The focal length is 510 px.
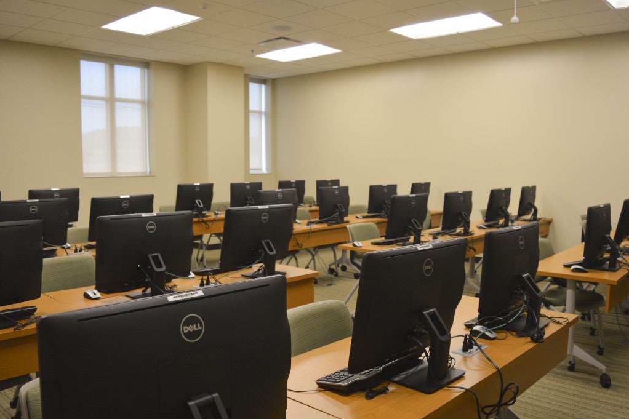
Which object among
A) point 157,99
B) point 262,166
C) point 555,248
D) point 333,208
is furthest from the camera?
point 262,166

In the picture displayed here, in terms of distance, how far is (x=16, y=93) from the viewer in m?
7.35

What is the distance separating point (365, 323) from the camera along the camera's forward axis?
1.51m

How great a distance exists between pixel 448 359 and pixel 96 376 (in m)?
1.17

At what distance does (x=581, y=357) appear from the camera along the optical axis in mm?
3547

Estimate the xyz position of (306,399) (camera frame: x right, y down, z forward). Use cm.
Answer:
(-2, 59, 159)

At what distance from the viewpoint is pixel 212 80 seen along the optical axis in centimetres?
887

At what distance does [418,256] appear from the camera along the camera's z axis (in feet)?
5.32

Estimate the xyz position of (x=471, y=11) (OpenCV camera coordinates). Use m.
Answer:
(1.77, -2.24, 5.80)

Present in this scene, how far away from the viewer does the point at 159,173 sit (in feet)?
29.9

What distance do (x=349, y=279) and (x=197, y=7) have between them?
3.66 m

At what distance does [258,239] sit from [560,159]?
18.6ft

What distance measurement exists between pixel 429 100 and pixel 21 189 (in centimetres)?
639

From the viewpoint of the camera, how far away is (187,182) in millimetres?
9516

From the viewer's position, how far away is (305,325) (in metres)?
2.09

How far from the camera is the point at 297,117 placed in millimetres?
10422

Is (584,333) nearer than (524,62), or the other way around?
(584,333)

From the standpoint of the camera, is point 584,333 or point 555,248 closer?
point 584,333

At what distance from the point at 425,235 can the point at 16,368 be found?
11.9 feet

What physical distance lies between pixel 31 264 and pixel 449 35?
606 cm

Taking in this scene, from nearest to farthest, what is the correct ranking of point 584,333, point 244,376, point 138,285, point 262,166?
point 244,376, point 138,285, point 584,333, point 262,166

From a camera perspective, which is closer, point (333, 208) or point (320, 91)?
point (333, 208)

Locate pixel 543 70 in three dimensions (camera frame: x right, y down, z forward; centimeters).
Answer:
(323, -197, 727)
